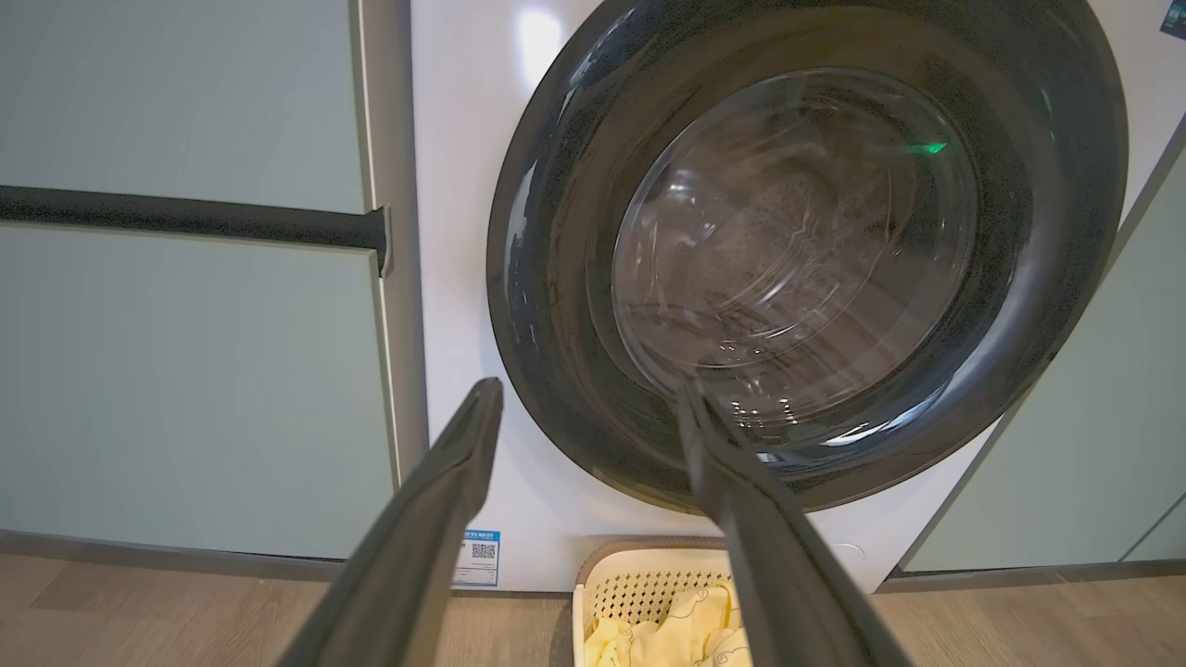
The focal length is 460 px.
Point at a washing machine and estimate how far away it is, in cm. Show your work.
Position in the image: (780, 200)
Edges: (422, 295), (1089, 295)
Size in the image = 1089 - 422 = 667 px
Actual size ≈ 52.6 cm
Distance from the camera = focal length · actual size / size in the image = 460 · 52.6 / 667 = 36.3 cm
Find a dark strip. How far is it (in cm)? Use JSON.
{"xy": [154, 207], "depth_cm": 32.5}
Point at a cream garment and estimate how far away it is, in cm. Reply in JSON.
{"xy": [698, 637], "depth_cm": 47.7}
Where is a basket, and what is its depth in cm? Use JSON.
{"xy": [636, 571], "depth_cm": 51.8}
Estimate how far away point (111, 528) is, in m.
0.489
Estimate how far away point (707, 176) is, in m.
0.353
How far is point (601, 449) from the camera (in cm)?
41.0
